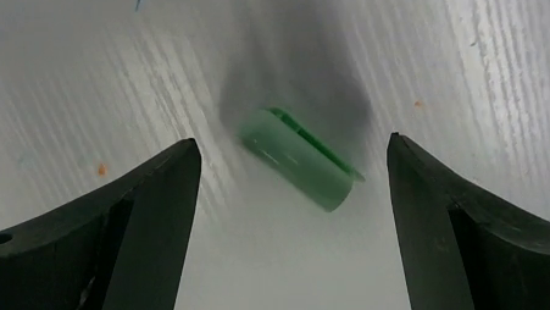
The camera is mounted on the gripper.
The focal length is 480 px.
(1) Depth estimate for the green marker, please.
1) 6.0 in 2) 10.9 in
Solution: 1)
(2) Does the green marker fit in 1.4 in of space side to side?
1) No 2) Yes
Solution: 2)
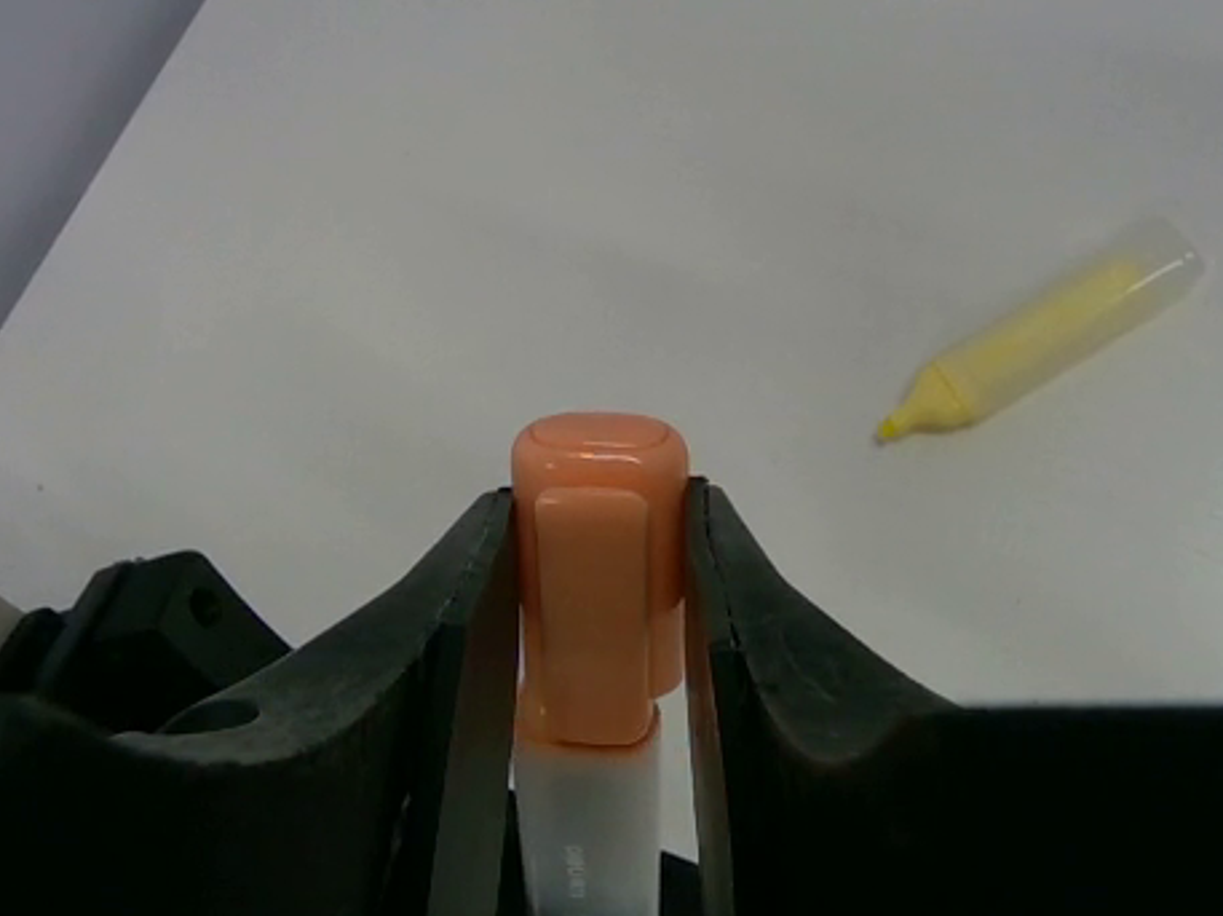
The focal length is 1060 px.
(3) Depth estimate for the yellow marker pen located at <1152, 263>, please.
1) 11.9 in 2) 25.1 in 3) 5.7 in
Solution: 1)
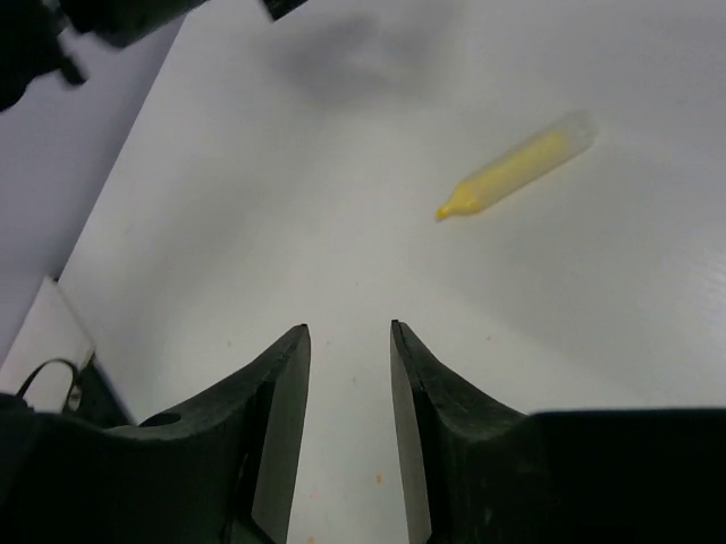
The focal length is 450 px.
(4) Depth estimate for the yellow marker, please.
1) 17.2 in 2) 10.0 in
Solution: 2)
